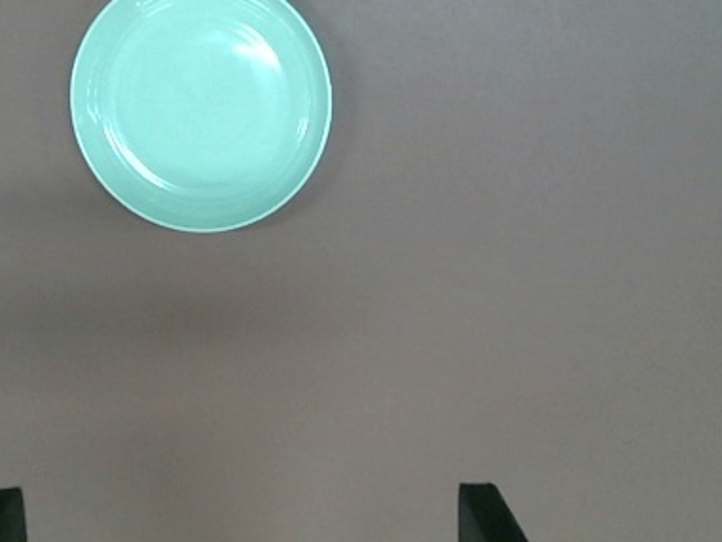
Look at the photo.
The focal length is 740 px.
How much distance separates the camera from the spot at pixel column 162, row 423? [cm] 63.0 centimeters
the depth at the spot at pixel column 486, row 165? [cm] 59.3 centimeters
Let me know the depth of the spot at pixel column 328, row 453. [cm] 64.7 centimeters
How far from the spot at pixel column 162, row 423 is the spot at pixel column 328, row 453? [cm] 14.7 centimeters
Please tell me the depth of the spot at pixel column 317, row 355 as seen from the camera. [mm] 624 millimeters
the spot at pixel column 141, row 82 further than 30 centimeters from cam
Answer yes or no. yes
